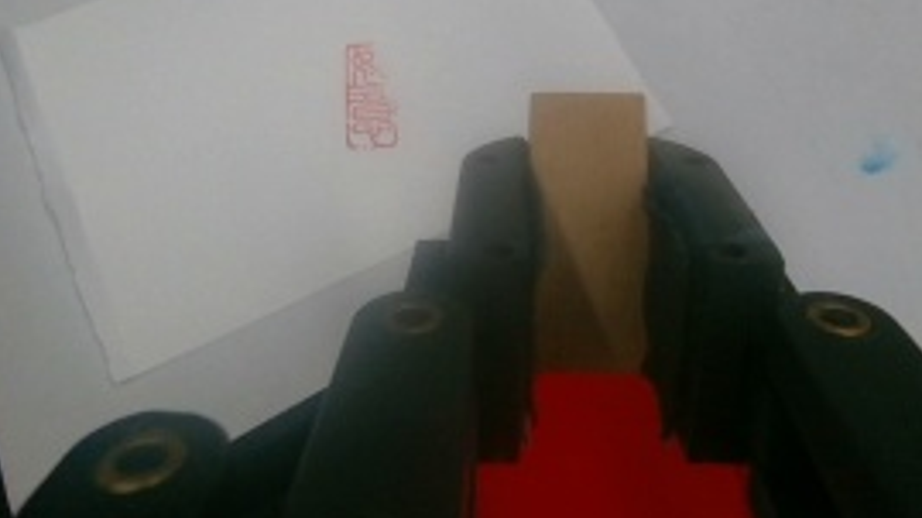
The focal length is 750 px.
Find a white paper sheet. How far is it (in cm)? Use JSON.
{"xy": [265, 97], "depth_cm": 19.6}
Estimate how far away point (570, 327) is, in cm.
9.5
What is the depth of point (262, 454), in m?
0.064
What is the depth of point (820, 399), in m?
0.063
